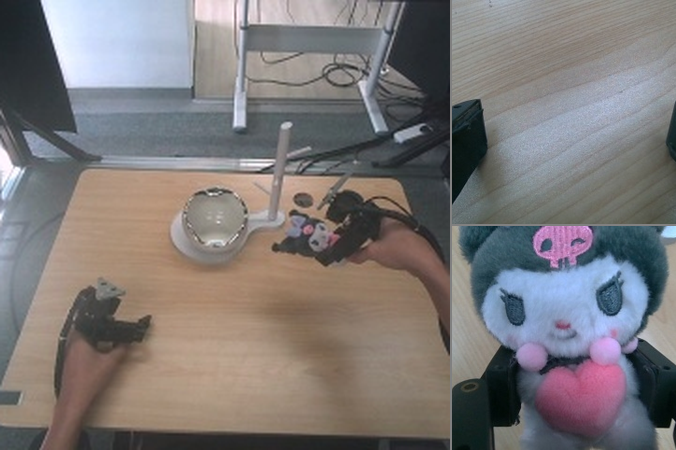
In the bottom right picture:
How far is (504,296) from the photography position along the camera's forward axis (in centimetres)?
7.0

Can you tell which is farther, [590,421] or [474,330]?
[474,330]

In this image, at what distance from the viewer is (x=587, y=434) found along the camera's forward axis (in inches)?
2.75

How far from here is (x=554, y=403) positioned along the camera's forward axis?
0.232ft

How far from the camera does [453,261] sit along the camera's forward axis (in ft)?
0.791

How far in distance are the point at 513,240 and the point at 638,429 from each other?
78mm

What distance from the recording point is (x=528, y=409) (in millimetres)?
79

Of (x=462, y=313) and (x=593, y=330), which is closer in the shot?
(x=593, y=330)

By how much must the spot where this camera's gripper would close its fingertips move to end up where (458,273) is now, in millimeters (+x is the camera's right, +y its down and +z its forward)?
(-133, -85, 128)

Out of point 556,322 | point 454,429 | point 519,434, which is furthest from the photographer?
point 519,434

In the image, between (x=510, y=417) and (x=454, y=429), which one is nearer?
(x=454, y=429)

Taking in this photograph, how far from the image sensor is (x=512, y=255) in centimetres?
6.6

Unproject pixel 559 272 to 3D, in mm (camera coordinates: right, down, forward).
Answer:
(-1, -22, 66)

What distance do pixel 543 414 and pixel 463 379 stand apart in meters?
0.198

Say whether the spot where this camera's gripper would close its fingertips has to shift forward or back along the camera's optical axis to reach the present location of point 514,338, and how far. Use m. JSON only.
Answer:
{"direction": "back", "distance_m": 0.036}

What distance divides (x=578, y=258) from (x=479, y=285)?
3.6 cm

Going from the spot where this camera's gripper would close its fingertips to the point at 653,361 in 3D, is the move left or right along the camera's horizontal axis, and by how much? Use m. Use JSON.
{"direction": "right", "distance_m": 0.031}

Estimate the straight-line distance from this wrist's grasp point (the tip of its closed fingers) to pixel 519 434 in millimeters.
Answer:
173

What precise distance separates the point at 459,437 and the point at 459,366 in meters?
0.214

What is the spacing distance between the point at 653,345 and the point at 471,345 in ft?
0.716

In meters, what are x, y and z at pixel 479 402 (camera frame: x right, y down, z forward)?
(-0.026, 0.019, 0.060)

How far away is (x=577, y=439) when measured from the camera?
0.237 ft

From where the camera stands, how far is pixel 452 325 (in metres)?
0.238

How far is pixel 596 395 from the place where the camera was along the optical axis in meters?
0.069

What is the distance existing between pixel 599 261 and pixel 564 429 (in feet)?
0.190

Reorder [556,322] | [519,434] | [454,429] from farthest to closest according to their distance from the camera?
[519,434] → [556,322] → [454,429]

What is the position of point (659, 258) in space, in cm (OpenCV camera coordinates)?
(3.1, -2.6, 6.8)
